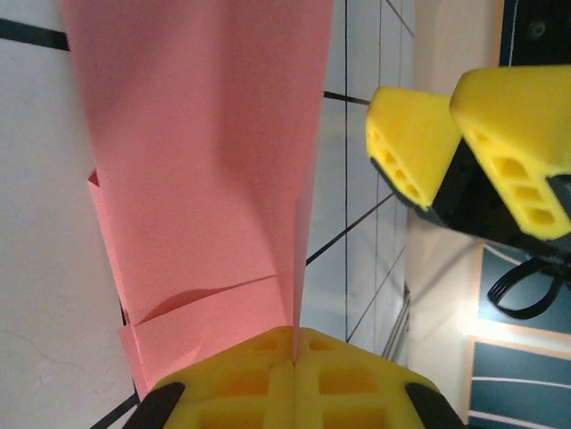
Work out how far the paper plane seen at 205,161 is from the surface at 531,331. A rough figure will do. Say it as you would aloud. sixty-four centimetres
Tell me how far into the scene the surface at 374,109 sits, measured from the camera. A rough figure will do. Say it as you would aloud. sixteen centimetres
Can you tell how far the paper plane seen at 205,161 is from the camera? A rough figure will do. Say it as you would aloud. thirteen centimetres
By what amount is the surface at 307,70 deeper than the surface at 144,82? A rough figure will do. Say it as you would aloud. nine centimetres
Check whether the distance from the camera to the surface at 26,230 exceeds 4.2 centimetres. yes
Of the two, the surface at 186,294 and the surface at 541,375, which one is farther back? the surface at 541,375
